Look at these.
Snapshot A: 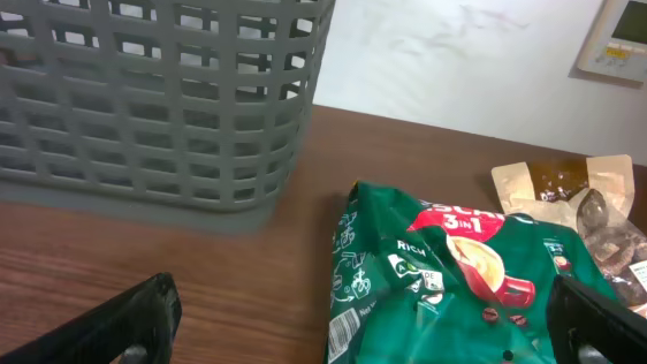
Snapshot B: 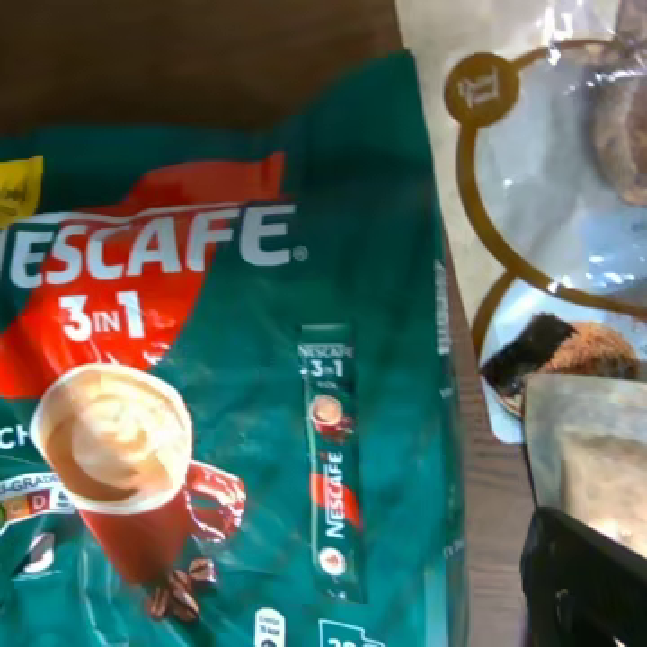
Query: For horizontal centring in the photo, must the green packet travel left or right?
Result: right
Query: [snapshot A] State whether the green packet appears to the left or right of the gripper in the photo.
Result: right
